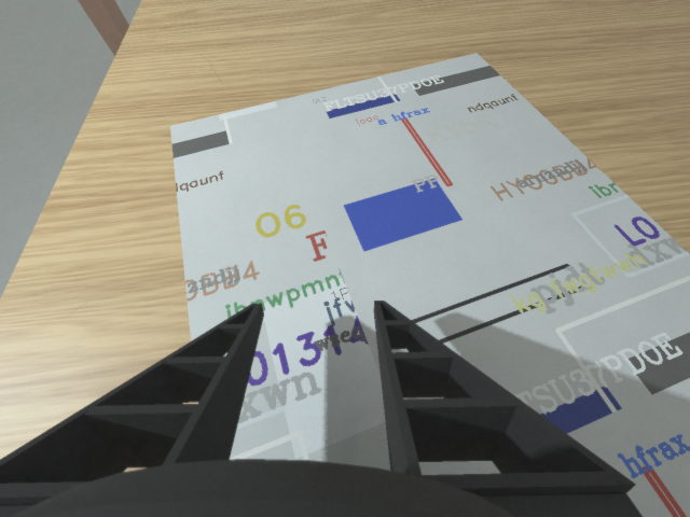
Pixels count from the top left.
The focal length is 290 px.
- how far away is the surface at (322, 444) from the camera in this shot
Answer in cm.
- Approximately 9.8 centimeters
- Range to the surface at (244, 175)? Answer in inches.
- Approximately 6.2 inches
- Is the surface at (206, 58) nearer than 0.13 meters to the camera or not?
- No
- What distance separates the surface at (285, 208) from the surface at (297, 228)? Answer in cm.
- Approximately 1.4 centimeters
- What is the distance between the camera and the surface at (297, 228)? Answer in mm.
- Approximately 139 millimeters
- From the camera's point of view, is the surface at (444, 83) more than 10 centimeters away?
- Yes
